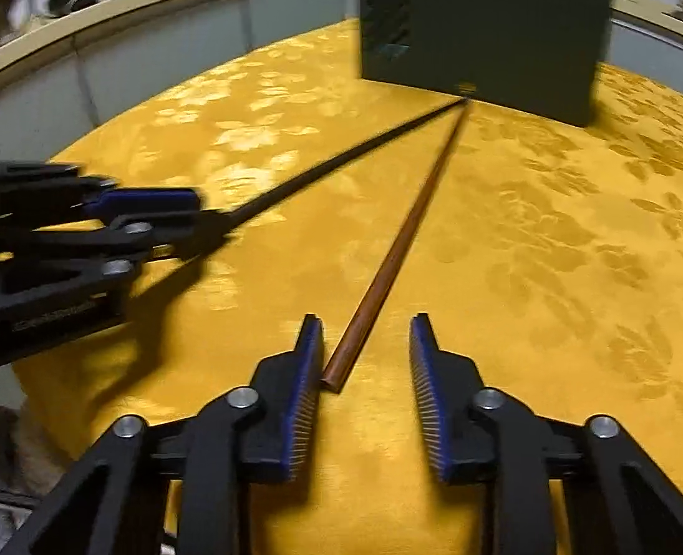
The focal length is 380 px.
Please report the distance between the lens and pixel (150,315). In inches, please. 5.7 in
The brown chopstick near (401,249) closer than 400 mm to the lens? yep
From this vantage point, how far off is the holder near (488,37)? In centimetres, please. 23.4 cm
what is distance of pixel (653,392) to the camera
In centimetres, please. 10.5 cm
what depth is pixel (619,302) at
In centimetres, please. 13.4 cm
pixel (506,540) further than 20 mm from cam yep
